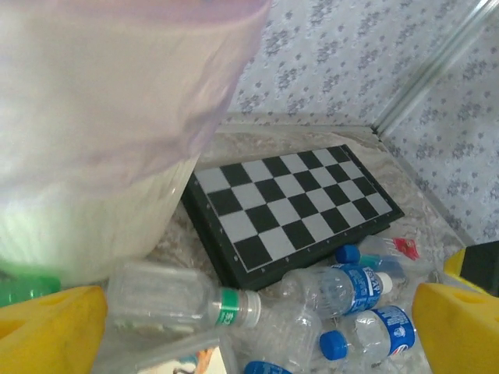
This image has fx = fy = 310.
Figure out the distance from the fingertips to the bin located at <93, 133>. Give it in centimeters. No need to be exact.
12 centimeters
